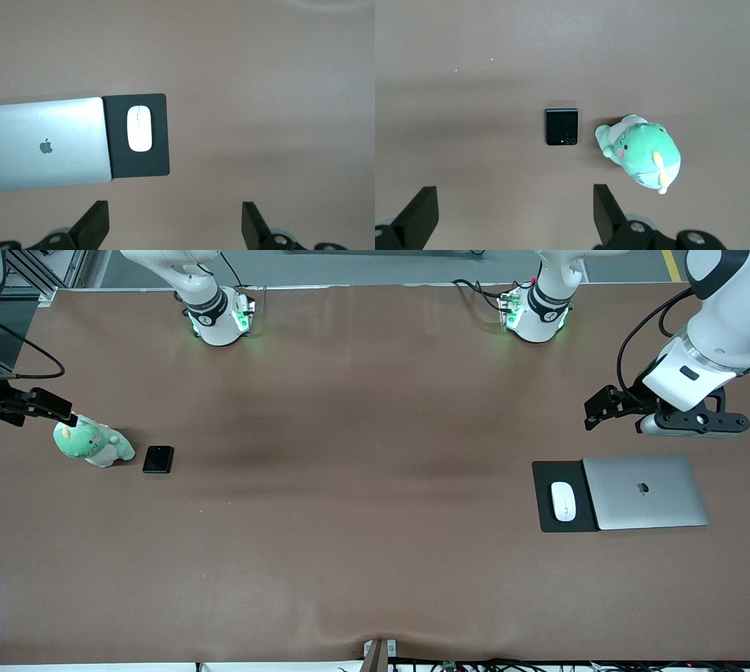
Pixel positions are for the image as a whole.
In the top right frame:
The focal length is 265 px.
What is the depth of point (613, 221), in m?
0.11
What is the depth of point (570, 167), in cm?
61.9
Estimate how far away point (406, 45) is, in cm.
56.6
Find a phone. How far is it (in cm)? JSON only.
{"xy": [561, 126], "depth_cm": 58.6}
